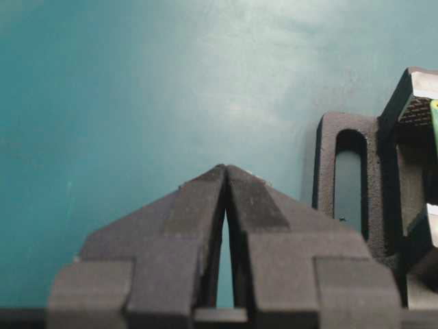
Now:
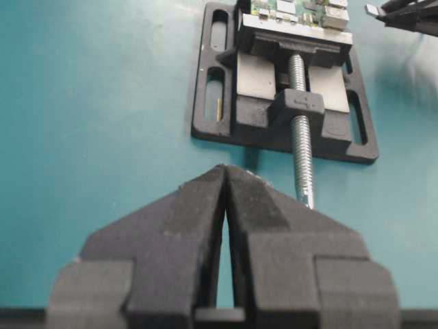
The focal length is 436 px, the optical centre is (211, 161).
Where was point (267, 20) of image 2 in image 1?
out of view
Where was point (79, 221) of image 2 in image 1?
out of view
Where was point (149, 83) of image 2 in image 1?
out of view
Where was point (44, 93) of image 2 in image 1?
out of view
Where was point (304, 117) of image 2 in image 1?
out of view
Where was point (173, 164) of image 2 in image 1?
out of view
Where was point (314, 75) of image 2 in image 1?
out of view
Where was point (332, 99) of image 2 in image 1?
out of view
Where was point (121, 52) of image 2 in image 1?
hidden
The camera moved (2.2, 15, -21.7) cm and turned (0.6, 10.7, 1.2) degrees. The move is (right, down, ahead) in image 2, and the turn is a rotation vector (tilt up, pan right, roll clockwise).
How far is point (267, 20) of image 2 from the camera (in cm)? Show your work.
Same point in image 1: out of view, so can't triangulate
Depth ~ 39.7 cm
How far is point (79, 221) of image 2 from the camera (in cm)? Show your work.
Same point in image 1: out of view, so can't triangulate
Depth ~ 30.2 cm
